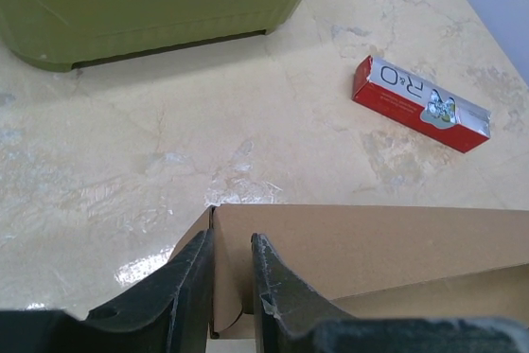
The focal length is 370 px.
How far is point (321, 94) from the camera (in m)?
0.467
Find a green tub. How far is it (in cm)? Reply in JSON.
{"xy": [63, 8], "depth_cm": 28.2}
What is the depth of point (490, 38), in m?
0.639
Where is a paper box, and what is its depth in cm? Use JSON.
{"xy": [388, 261], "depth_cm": 16.7}
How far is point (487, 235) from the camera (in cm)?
21.1
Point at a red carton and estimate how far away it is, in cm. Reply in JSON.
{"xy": [392, 91], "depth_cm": 45.1}
